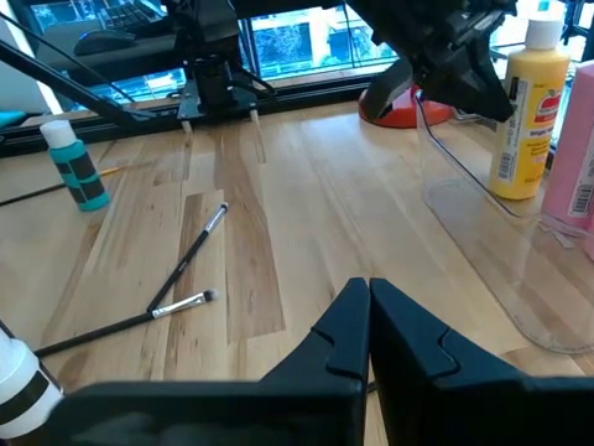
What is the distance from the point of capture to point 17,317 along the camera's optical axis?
352 millimetres

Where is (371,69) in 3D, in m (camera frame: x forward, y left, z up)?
(0.737, -0.141, 0.285)

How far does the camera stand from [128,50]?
0.898 m

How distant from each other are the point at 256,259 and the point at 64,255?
0.647 feet

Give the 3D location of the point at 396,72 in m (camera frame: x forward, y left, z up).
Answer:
(0.316, -0.080, 0.121)

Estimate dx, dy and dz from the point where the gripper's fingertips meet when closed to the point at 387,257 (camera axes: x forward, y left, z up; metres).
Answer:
(0.239, -0.059, -0.011)

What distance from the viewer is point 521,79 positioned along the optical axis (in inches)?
12.74

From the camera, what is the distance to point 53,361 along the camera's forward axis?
0.307m

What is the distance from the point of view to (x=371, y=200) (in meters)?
0.423

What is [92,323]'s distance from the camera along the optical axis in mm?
334

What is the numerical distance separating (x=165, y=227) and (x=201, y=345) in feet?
0.567

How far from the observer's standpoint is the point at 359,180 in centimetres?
46.1

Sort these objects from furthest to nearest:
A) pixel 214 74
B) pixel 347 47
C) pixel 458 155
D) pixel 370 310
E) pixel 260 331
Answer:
pixel 347 47 > pixel 214 74 > pixel 458 155 > pixel 260 331 > pixel 370 310

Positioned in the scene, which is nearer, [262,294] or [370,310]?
[370,310]

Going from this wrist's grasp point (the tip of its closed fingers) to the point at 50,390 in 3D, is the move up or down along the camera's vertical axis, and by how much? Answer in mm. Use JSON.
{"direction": "down", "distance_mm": 75}

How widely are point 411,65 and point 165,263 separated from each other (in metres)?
0.286

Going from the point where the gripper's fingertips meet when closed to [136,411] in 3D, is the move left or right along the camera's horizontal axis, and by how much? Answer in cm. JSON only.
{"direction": "left", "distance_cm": 3.5}

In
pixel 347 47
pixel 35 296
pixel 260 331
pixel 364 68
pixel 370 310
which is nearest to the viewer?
pixel 370 310

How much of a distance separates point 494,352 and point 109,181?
48.7cm

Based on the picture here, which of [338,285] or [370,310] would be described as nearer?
[370,310]

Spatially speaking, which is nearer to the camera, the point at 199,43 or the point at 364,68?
the point at 199,43

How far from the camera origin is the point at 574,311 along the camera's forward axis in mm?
271

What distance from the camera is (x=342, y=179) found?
0.468m

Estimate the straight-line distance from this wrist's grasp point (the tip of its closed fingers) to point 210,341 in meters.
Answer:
0.221

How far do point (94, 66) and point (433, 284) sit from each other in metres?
0.863

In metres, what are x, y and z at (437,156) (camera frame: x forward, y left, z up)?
(0.480, -0.173, 0.082)

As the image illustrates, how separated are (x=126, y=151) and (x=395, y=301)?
23.80 inches
